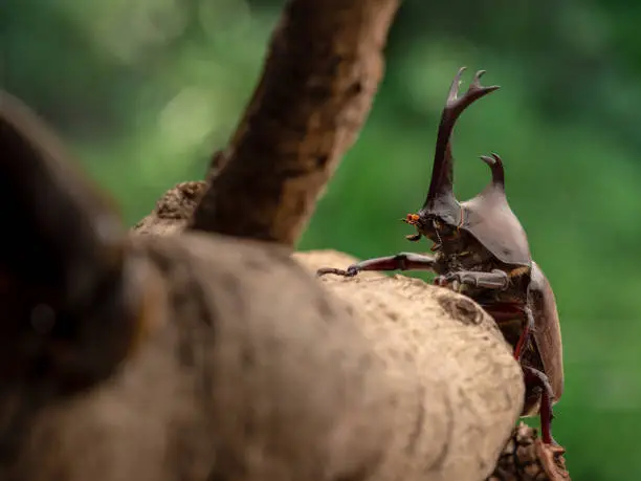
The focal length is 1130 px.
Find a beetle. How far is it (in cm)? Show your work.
Position in the image: (484, 262)
Edge pixels: (449, 89), (553, 441)
Span in the image = √((553 - 449)² + (441 - 89)²) = 367 px
Real span ≈ 6.8 cm
Depth = focal length · real span / span in the image = 1130 · 6.8 / 367 = 20.9 cm
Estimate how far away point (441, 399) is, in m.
0.160
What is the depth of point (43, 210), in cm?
11.9
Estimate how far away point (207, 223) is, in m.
0.157
